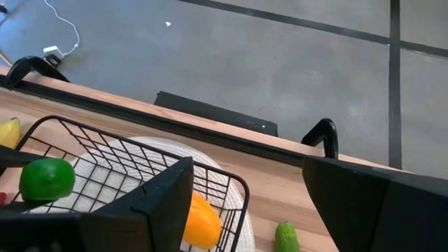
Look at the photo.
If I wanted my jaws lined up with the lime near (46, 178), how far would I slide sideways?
Left by 197mm.
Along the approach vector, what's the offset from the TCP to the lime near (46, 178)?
101mm.
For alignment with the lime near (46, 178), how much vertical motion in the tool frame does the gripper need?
Down by 75mm.
